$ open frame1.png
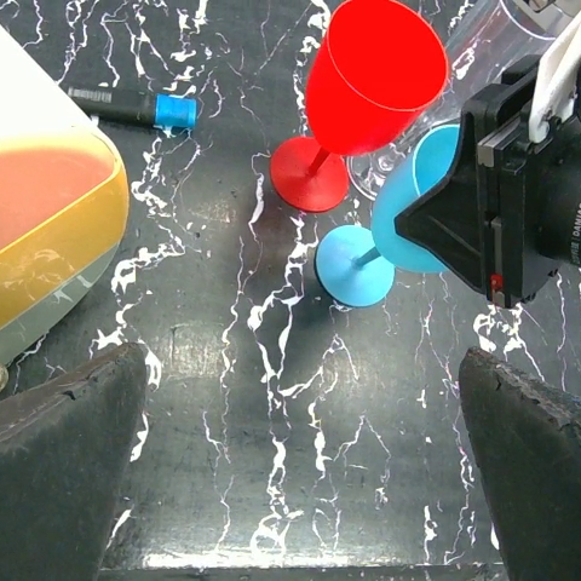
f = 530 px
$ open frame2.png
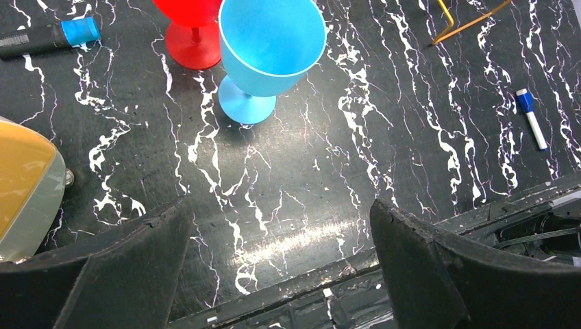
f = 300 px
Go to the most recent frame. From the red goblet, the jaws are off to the right as seen in the photo.
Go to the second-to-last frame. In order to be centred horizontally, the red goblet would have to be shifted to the left.
